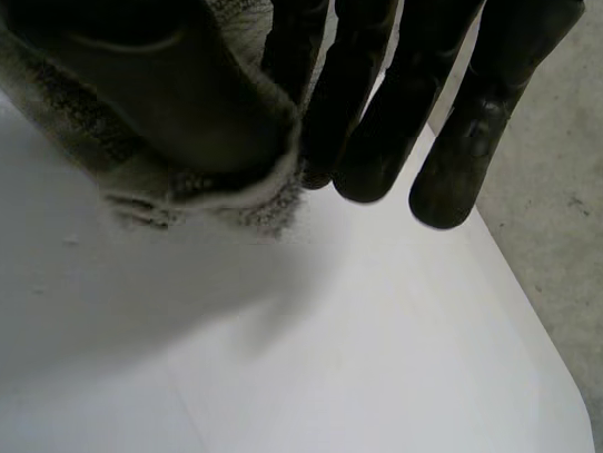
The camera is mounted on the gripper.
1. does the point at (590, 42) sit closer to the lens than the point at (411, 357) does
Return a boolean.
False
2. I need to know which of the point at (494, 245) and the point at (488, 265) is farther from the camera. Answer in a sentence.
In terms of distance to the camera, between the point at (494, 245) and the point at (488, 265) the larger belongs to the point at (494, 245).
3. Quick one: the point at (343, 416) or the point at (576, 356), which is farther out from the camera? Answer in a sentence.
Between the point at (576, 356) and the point at (343, 416), the one lying at greater depth is the point at (576, 356).
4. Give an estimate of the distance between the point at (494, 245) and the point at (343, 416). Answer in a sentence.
The point at (343, 416) lies at a distance from the point at (494, 245) of about 474 mm.
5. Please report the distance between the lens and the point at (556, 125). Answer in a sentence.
The range from the camera to the point at (556, 125) is 529 mm.
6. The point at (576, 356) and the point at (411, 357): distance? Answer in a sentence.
The distance from the point at (576, 356) to the point at (411, 357) is 469 mm.
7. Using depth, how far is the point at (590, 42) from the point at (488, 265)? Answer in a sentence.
Measured in 3D, the distance from the point at (590, 42) to the point at (488, 265) is 289 mm.
